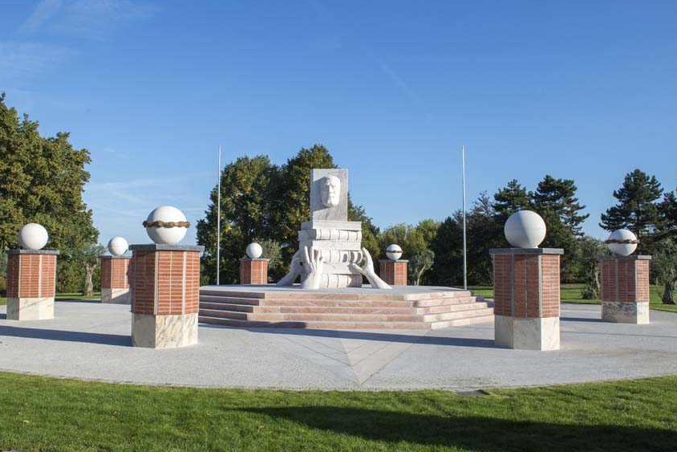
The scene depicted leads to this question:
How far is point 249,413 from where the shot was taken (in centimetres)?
603

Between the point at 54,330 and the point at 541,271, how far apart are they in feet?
36.4

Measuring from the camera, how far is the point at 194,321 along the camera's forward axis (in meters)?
11.1

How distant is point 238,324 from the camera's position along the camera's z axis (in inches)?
553

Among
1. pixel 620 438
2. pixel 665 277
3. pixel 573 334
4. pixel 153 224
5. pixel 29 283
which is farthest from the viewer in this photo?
pixel 665 277

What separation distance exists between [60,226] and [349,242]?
18.6 meters

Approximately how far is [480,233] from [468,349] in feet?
121

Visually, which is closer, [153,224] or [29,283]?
[153,224]

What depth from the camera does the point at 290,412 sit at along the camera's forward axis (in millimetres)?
6081

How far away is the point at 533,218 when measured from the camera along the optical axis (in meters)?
11.1

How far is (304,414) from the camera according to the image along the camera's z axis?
6.00 meters

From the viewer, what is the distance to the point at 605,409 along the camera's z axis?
637 cm

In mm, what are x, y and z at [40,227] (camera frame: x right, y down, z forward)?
(-8859, 51, 16460)

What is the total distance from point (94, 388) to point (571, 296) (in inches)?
1132

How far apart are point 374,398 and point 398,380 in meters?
1.21

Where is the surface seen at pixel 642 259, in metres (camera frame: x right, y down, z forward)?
(8.86, 0.99, 16.68)

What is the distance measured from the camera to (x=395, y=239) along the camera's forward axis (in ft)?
169

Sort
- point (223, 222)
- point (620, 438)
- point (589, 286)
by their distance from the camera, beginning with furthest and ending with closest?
1. point (223, 222)
2. point (589, 286)
3. point (620, 438)

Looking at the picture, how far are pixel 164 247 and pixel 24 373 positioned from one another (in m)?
3.28

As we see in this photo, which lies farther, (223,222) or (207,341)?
(223,222)

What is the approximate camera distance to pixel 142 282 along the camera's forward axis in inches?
421

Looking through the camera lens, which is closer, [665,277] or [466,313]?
[466,313]

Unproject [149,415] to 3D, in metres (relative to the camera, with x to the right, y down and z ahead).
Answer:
(-2.00, 2.01, 5.88)
